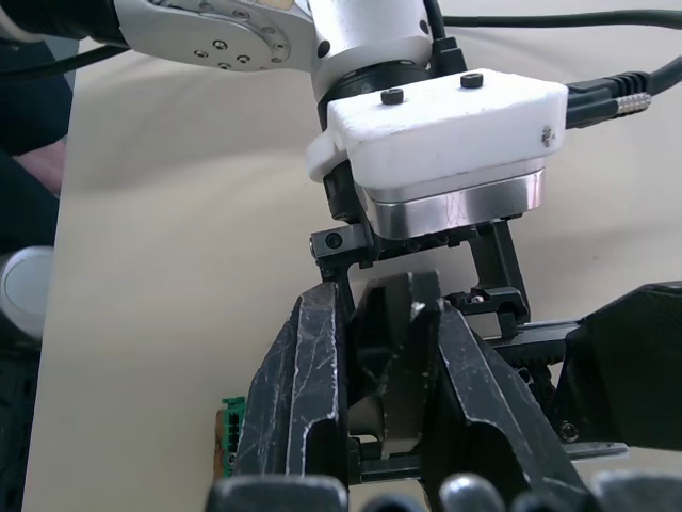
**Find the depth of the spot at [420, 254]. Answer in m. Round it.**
0.19 m

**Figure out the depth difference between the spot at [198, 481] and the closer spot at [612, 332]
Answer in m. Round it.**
0.08 m

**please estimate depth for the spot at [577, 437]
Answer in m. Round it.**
0.11 m

